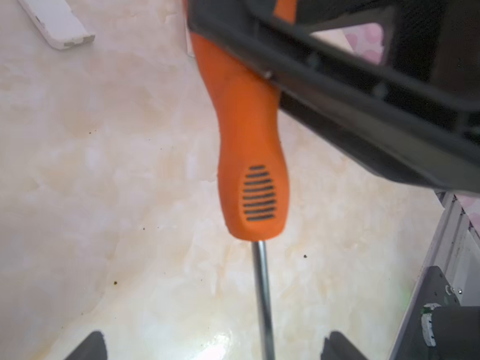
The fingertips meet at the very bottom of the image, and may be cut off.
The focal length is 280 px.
* **fingertips to the orange-handled screwdriver (meters):** 0.058
